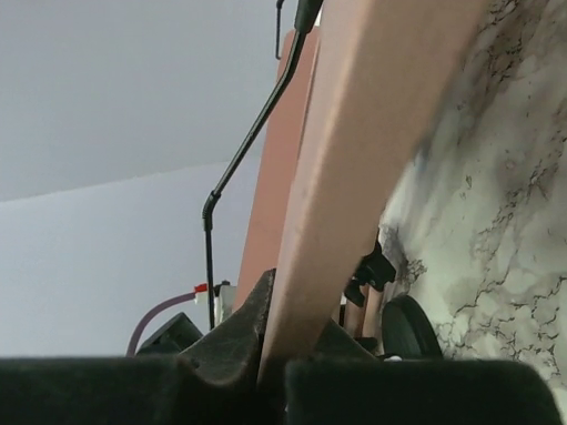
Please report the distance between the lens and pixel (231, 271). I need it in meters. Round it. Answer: approx. 0.91m
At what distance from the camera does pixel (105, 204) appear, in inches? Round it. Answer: approx. 37in
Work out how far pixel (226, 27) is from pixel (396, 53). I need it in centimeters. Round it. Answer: approx. 58cm
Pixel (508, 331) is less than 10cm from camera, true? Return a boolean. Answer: false
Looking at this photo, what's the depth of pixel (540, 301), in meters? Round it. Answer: approx. 0.20m
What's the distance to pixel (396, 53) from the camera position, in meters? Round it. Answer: approx. 0.04m
